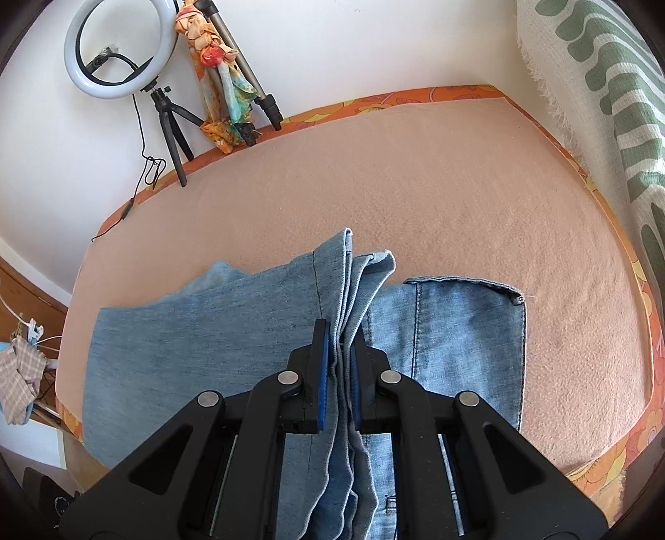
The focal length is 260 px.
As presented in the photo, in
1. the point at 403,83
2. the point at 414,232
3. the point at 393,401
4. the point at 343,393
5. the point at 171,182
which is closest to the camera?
the point at 393,401

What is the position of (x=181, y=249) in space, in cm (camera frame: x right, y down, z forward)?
(-21.6, -1.7, 31.8)

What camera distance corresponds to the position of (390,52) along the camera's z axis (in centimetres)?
33.3

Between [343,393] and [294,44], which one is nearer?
[343,393]

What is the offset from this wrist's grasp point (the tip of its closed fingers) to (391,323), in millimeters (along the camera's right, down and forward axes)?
(36, 3, 28)

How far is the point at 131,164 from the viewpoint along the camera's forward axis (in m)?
0.466

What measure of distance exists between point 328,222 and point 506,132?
29.1 cm

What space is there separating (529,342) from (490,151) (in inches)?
9.28

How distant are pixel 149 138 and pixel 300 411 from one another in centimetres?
63.5

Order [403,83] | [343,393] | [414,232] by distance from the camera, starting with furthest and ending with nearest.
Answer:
[403,83] → [414,232] → [343,393]

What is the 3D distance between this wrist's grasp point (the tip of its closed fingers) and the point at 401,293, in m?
0.058

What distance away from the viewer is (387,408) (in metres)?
0.066

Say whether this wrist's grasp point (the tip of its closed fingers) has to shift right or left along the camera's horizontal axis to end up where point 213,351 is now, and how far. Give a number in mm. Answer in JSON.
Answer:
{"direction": "left", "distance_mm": 95}

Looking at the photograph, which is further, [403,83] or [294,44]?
[403,83]

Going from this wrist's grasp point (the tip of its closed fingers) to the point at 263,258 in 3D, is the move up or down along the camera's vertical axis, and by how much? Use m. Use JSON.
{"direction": "up", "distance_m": 0.040}

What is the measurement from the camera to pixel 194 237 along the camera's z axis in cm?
32.4

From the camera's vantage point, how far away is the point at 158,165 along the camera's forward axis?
1.582 feet

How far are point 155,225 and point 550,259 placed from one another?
22.67 inches

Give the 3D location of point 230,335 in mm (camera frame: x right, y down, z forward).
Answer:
(-77, 55, 176)

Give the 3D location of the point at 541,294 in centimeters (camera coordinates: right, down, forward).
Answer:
(17.3, 2.7, 15.9)

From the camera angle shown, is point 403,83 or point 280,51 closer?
point 280,51

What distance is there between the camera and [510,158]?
0.245 m

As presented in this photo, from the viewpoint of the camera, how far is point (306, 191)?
11.89 inches

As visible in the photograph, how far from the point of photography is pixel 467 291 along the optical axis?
0.151m

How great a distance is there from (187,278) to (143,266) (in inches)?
5.63

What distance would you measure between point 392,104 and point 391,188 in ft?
0.742

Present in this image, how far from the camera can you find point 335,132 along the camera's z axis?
1.187 feet
